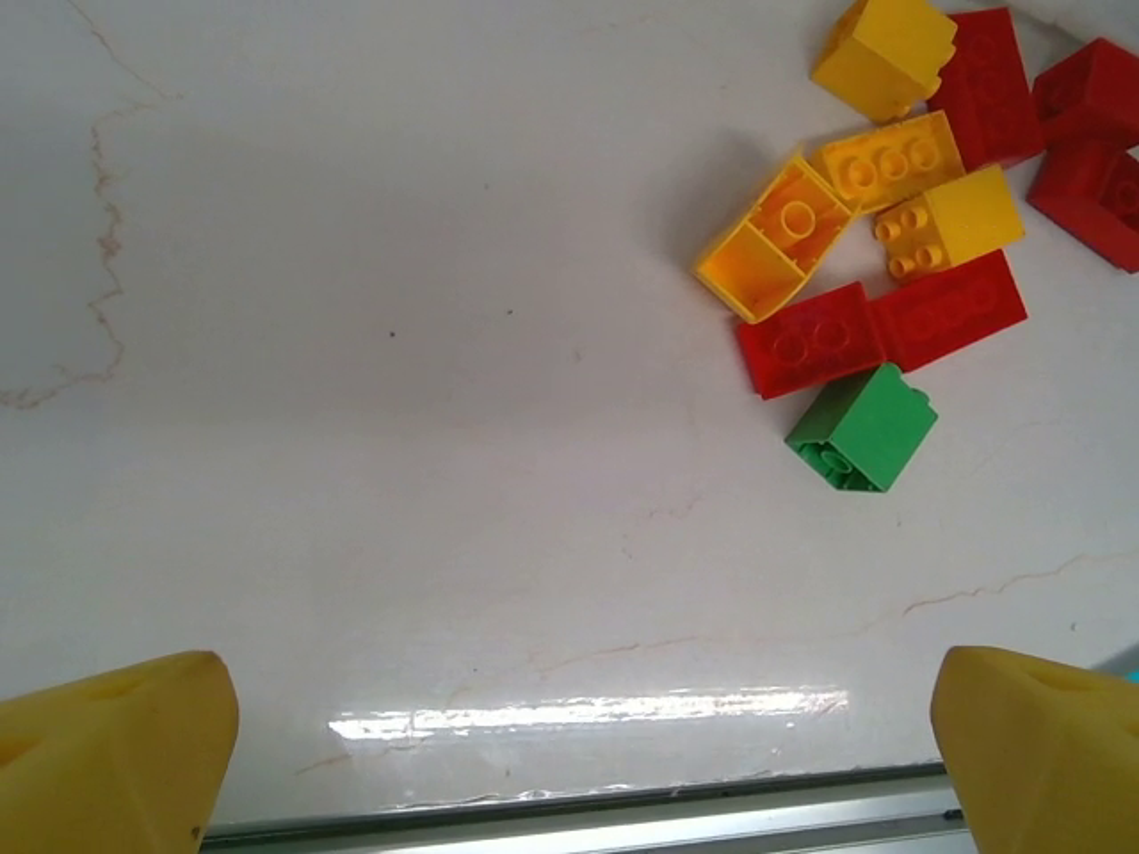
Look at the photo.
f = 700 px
How broad is the yellow lego at (757, 265) (centimetres)? Number only.
3.2

The green lego at (867, 422): how wide (centimetres)? Number only.
4.2

length the yellow lego at (757, 265) please
(in centimetres) Number only.
5.3

